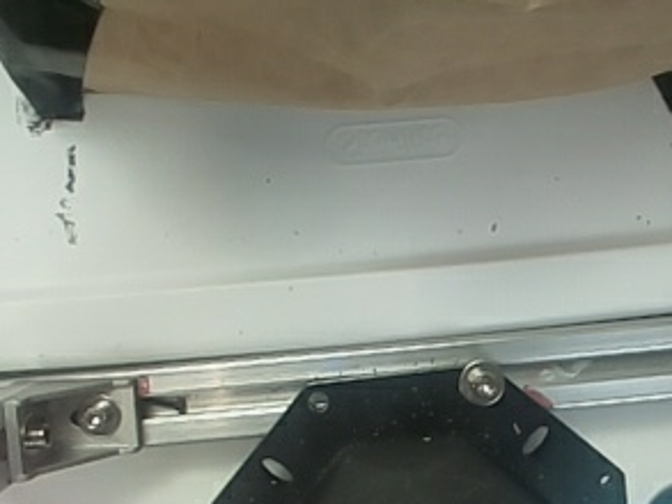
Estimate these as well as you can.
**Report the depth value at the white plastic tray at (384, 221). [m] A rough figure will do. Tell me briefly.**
About 0.28 m.

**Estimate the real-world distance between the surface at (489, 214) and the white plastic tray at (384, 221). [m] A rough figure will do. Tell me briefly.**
~0.04 m

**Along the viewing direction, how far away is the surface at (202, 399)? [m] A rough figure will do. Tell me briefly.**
Roughly 0.29 m.

